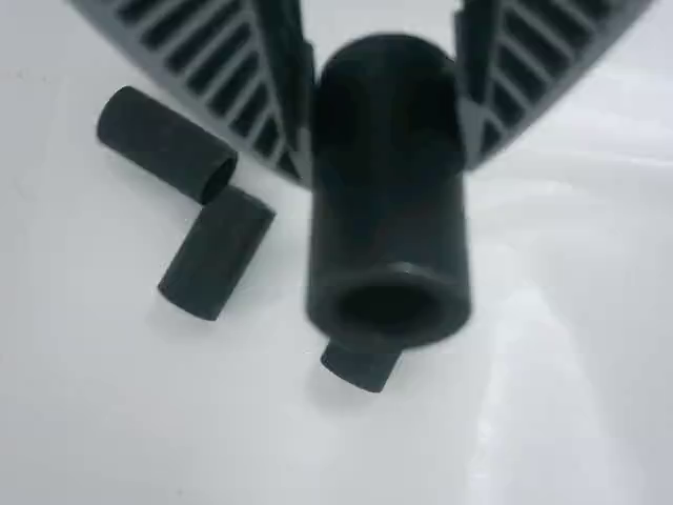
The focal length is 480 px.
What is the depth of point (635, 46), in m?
0.250
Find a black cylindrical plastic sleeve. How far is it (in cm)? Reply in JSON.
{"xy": [208, 265], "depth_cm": 22.3}
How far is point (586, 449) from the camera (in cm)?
24.4
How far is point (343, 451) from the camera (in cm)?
25.3
